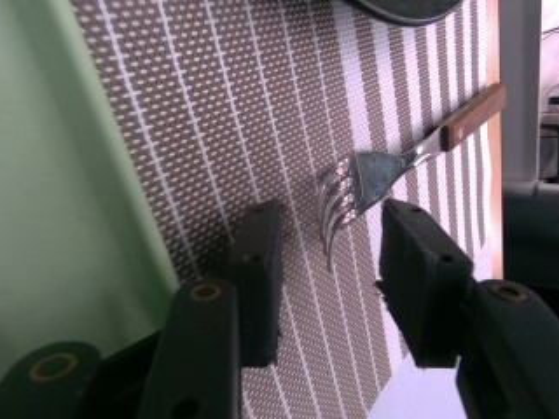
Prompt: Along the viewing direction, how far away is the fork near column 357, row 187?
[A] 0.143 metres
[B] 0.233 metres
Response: A

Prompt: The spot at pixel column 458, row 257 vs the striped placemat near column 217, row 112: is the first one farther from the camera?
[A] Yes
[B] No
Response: B

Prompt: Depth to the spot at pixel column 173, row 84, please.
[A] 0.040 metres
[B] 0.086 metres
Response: B

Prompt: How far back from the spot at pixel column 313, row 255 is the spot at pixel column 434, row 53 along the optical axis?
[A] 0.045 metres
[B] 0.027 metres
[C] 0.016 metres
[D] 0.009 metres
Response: A

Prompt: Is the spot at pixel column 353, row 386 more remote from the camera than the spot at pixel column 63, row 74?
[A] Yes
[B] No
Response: A

